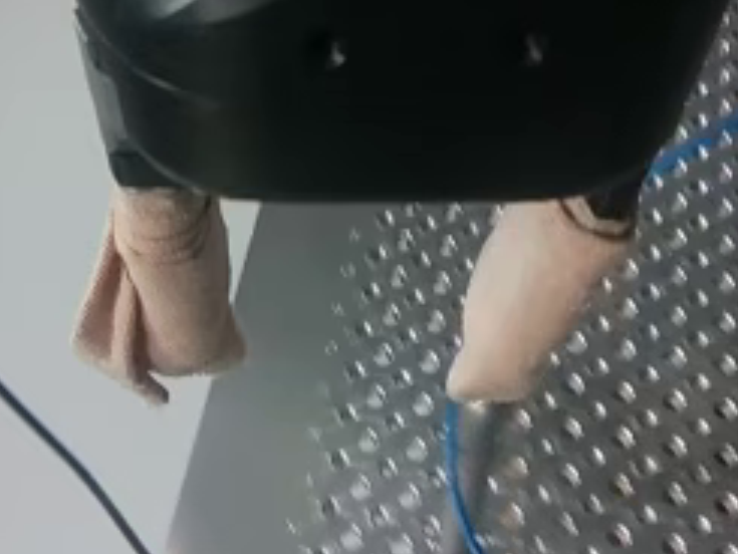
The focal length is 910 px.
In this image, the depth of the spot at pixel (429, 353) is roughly 40.3 centimetres.
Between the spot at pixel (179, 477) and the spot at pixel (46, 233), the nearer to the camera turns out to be the spot at pixel (179, 477).
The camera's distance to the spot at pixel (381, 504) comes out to 36.8 centimetres.
